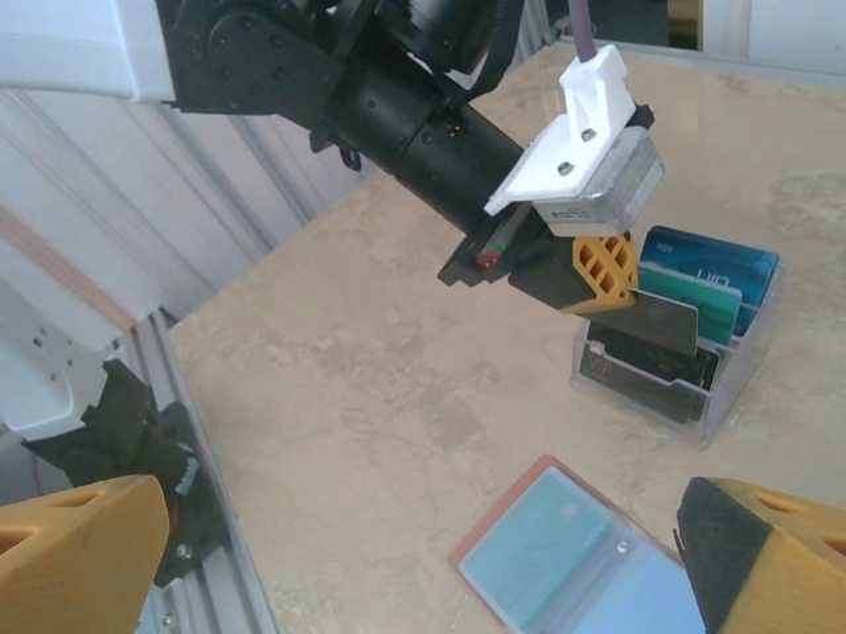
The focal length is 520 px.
[request] Find x, y, z, in m, such that the teal credit card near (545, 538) is at the fingertip point plus (x, y, z) along the camera axes x right, y up, z backward.
[reply] (0.081, -0.113, -0.246)
